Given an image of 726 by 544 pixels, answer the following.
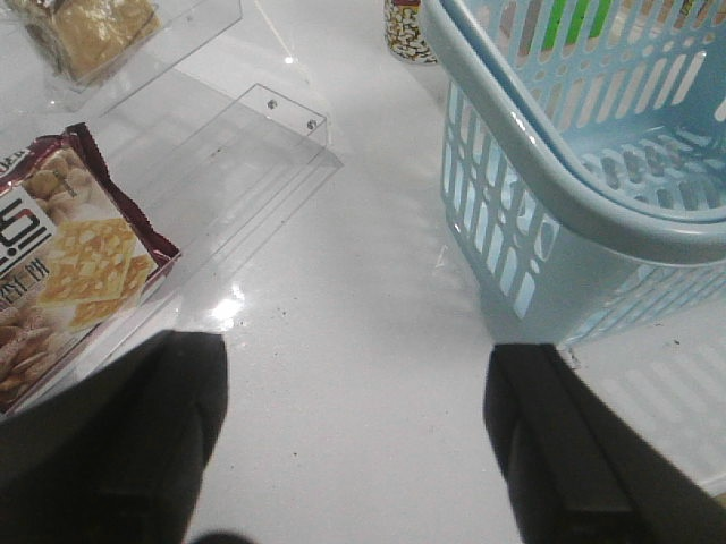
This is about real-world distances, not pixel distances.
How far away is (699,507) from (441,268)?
0.360 metres

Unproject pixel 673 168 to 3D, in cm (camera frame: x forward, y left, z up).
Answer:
(47.7, -26.3, 6.7)

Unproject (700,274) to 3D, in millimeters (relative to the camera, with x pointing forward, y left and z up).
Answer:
(327, -196, -16)

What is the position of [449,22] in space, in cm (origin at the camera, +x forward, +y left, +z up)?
(29.3, -4.5, 11.8)

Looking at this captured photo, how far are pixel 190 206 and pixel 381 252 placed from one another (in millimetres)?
162

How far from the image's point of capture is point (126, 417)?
0.277 feet

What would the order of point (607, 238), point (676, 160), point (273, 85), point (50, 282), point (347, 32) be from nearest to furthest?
1. point (607, 238)
2. point (50, 282)
3. point (676, 160)
4. point (273, 85)
5. point (347, 32)

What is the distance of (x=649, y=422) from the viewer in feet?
1.181

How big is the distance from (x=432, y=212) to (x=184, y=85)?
0.277 m

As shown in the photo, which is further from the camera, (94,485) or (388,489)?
(388,489)

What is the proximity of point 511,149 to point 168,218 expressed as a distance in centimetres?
29.7

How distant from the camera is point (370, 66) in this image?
1.855 ft

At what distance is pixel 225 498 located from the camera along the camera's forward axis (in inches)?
13.03

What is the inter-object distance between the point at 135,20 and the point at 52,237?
0.523 feet

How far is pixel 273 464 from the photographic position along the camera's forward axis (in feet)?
1.123

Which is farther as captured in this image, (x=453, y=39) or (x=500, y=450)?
(x=453, y=39)

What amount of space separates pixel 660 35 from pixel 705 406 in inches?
10.67

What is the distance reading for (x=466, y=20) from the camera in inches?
11.35

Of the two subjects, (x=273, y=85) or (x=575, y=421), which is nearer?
(x=575, y=421)

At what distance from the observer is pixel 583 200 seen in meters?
0.227

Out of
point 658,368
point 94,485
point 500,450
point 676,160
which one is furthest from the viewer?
point 676,160

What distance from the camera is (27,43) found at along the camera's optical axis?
1.218 feet

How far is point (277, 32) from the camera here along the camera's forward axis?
59.5cm
